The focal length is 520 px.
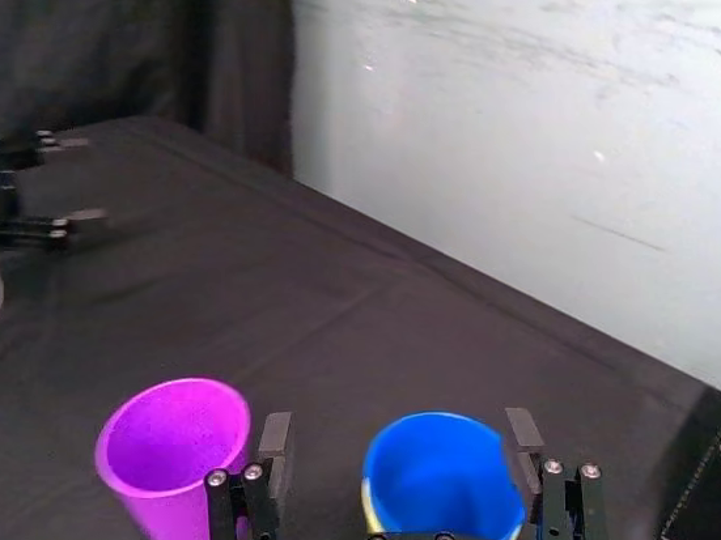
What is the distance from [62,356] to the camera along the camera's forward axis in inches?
15.06

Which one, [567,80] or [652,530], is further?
[567,80]

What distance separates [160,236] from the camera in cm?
52.3

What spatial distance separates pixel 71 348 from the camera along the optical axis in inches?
15.32

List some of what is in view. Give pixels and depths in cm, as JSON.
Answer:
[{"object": "blue cup", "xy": [439, 471], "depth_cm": 24.1}]

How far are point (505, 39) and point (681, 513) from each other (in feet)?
1.880

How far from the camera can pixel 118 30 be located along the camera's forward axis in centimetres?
71.8

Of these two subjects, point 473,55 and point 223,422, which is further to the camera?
point 473,55

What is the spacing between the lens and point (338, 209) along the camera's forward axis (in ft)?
1.886

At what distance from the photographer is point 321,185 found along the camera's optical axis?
41.23 inches

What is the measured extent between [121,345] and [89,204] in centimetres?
25.3

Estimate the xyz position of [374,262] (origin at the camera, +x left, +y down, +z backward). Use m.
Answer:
(-0.014, -0.008, -0.492)

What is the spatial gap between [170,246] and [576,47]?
0.502m

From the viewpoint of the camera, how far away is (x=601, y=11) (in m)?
0.554

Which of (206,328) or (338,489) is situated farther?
(206,328)

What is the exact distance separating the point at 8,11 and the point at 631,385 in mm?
809

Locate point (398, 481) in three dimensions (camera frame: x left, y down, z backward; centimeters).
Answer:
(-1.7, 9.7, -23.6)

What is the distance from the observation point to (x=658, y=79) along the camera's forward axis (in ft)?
1.766
